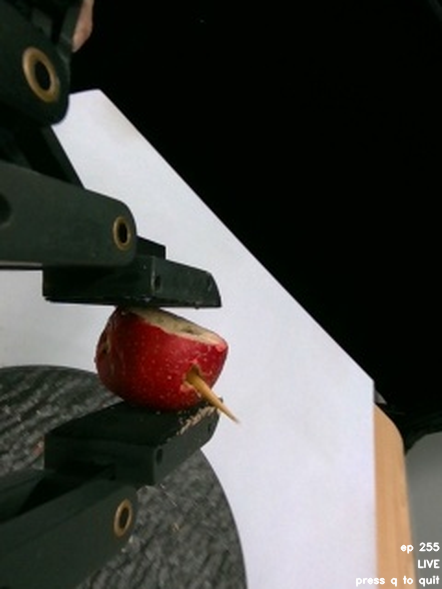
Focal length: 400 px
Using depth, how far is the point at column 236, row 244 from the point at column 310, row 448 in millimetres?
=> 252 millimetres
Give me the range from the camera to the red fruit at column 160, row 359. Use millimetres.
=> 82 millimetres
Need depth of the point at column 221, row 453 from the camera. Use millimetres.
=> 291 millimetres
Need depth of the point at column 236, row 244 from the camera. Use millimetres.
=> 497 millimetres
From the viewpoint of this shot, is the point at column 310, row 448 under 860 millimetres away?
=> yes
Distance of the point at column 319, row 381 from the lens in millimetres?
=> 448 millimetres
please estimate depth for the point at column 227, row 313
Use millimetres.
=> 402 millimetres
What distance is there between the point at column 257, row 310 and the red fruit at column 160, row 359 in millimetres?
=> 367 millimetres
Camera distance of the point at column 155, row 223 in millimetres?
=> 409 millimetres
